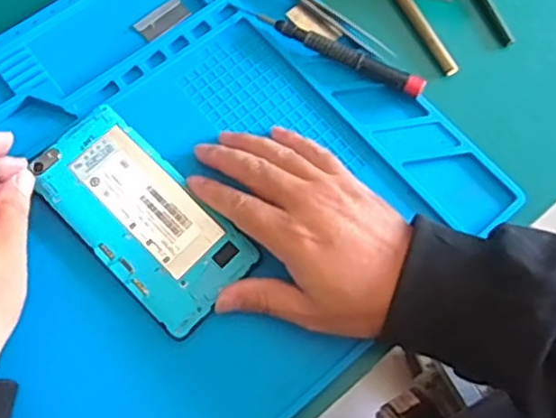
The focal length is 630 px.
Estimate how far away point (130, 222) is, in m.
0.379
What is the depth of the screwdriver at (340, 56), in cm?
43.1
